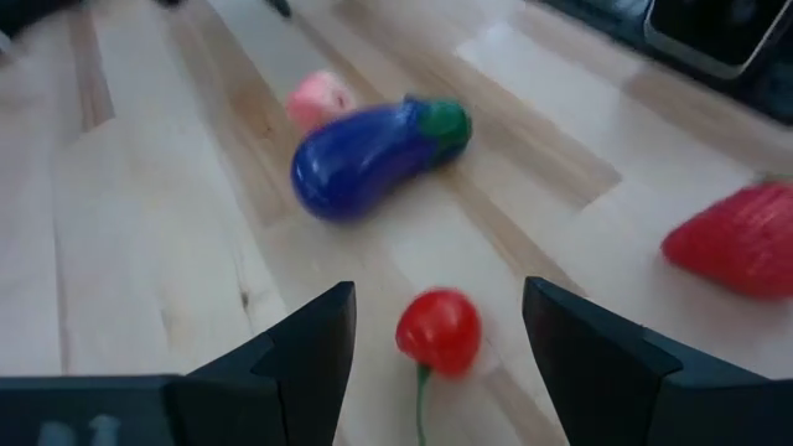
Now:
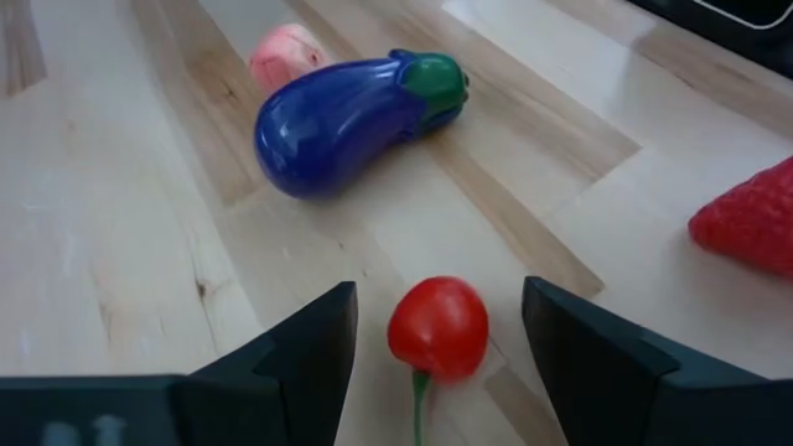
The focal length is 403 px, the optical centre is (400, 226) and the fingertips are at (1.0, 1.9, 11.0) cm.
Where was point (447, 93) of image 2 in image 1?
[454, 132]
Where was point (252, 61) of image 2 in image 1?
[289, 104]
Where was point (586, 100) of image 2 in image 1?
[578, 136]
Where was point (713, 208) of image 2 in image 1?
[678, 231]
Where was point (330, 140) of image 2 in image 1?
[355, 173]
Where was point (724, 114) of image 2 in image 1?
[697, 148]
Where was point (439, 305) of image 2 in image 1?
[440, 310]
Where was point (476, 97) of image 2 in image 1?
[480, 134]
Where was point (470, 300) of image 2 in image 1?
[468, 306]
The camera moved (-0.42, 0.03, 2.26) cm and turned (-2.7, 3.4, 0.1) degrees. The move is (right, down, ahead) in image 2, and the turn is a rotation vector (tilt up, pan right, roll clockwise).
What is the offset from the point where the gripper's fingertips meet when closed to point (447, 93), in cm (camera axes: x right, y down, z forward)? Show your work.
Match in image 1: (454, 132)
Lens distortion: small
With the camera's turn undone = (454, 132) rotated by (2.7, -3.4, -0.1) degrees = (430, 112)
Parallax in y = 112 − 93 = 19 px
Pixels from centre = 112 − 226 = -114 px
Depth = (focal length × move down − pixels from centre × move ahead) ÷ parallax = (403 × 0.03 − (-114) × 2.26) ÷ 19 = (12.09 − (-257.64)) ÷ 19 = 269.73 ÷ 19 = 14.2 cm
Right of the camera = (x − centre x) × depth ÷ focal length = (447 − 400) × 14.2 ÷ 403 = 1.7 cm
Down from the camera = (y − centre y) × depth ÷ focal length = (93 − 226) × 14.2 ÷ 403 = -4.7 cm
Offset = (right, down, depth) − fingertips = (1.7, -4.7, 14.2) − (1.0, 1.9, 11.0) = (0.7, -6.6, 3.2) cm
Would the fingertips close on that exact spot? no
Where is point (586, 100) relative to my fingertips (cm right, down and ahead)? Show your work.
Match in image 1: (578, 136)
Lens distortion: small
With the camera's turn undone = (578, 136) rotated by (2.7, -3.4, -0.1) degrees = (552, 118)
Parallax in x = 552 − 586 = -34 px
Pixels from centre = 552 − 400 = 152 px
Depth = (focal length × move right − pixels from centre × move ahead) ÷ parallax = (403 × (-0.42) − 152 × 2.26) ÷ (-34) = (-169.26 − 343.52) ÷ (-34) = -512.78 ÷ (-34) = 15.1 cm
Right of the camera = (x − centre x) × depth ÷ focal length = (586 − 400) × 15.1 ÷ 403 = 7.0 cm
Down from the camera = (y − centre y) × depth ÷ focal length = (100 − 226) × 15.1 ÷ 403 = -4.7 cm
Offset = (right, down, depth) − fingertips = (7.0, -4.7, 15.1) − (1.0, 1.9, 11.0) = (6.0, -6.6, 4.1) cm
Would the fingertips close on that exact spot? no
